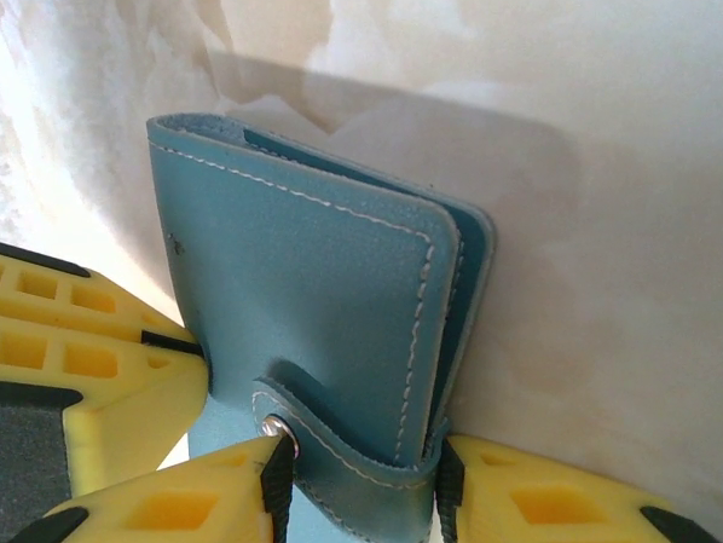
### Report the depth value at the point at [180, 518]. (Unit: m) Digits only.
0.071

### How far is the point at [335, 455] from me, looking through this camera (m)? Digits only.
0.085

### Please estimate how far the point at [9, 276] lies from the point at [481, 57]. (Unit: m) Digits only.
0.108

### Give me the depth of the point at [247, 57]. (Unit: m) Digits only.
0.096

### How far does the camera sit from the point at [481, 57] (m)? Digits only.
0.065

